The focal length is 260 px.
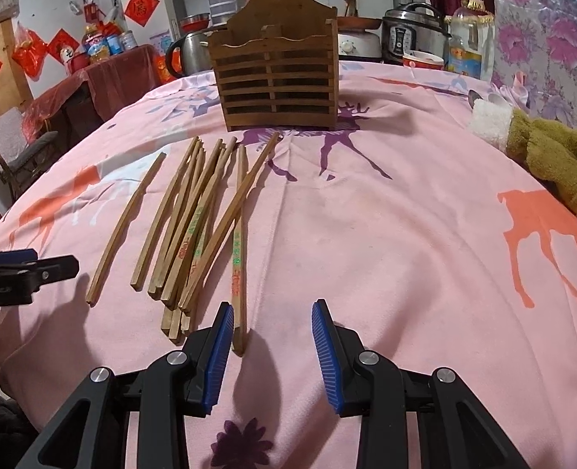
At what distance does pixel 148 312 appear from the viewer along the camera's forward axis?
141 mm

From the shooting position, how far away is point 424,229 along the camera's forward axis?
0.534 ft

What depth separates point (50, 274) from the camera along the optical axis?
12.9 cm

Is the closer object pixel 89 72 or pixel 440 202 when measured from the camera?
pixel 440 202

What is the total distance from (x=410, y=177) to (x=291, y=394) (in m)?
0.191

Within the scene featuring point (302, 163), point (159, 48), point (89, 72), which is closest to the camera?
point (302, 163)

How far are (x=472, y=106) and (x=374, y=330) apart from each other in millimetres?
466

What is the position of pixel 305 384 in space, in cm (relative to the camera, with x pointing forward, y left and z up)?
(10.4, -0.8, -6.7)

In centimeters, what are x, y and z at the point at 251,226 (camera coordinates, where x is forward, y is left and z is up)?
(18.4, 2.6, 0.6)

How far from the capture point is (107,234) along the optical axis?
0.650 ft

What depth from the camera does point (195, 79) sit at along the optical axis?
57.1cm

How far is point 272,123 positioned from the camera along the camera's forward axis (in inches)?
11.89

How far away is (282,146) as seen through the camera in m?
0.256

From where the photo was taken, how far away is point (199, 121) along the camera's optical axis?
0.345 m

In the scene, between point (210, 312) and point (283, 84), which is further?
point (283, 84)

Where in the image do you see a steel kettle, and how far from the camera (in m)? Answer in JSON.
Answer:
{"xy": [189, 54], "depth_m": 0.826}

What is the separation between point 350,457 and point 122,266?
19.2 centimetres

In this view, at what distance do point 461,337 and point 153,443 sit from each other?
141mm
